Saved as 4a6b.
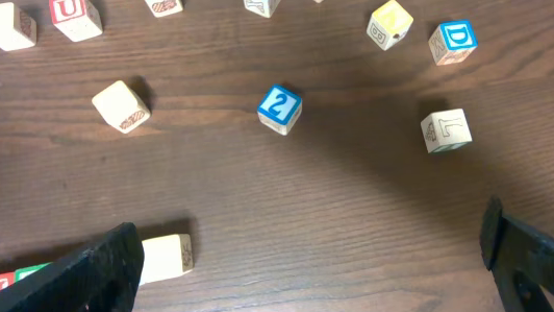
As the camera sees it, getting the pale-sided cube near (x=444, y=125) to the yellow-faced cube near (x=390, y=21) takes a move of 4 cm to the left, 10 cm up and 3 cm forward.
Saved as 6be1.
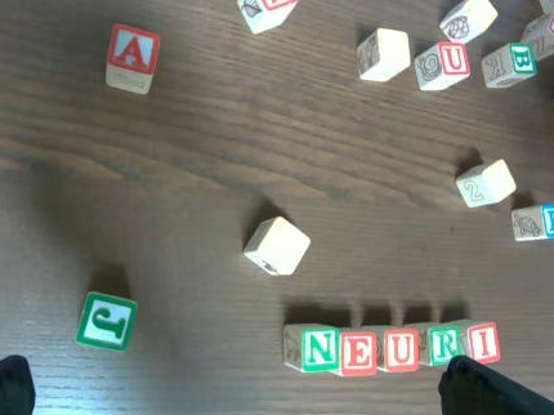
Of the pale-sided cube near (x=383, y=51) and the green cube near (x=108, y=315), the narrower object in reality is the green cube.
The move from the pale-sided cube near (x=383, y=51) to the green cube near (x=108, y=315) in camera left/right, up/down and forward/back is 19 cm to the left, 19 cm down and 9 cm back.
